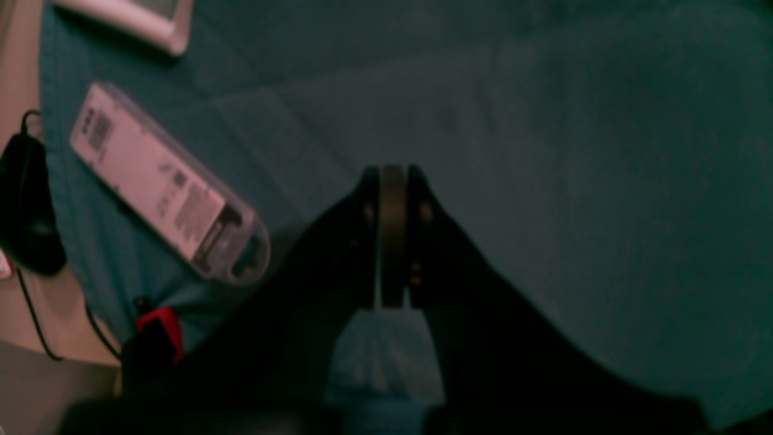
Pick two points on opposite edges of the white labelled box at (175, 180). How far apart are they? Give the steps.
Physical span ≈ 4.8 cm
Edges: (142, 219), (195, 158)
Apparent span = √((195 − 142)² + (219 − 158)²) = 81 px
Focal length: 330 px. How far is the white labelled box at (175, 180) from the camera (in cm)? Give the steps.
Distance = focal length × physical span / apparent span = 330 × 4.8 / 81 = 19.6 cm
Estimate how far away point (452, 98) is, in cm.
14.3
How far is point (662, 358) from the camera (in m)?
0.132
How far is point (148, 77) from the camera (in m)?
0.196
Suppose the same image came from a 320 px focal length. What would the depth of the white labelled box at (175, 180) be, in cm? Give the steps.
Distance = focal length × physical span / apparent span = 320 × 4.8 / 81 = 19.0 cm
